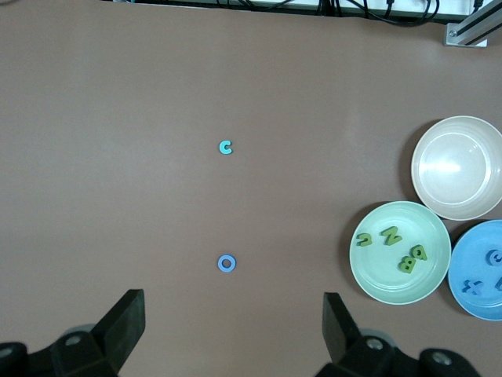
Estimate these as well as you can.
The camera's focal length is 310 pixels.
Looking through the camera, the blue plate at x=464, y=286 is about 60 centimeters away.
The direct distance between the brown table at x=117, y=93 and the cream plate at x=458, y=167 works out to 67 centimeters.
The width of the green plate at x=375, y=272 is 20 centimeters.
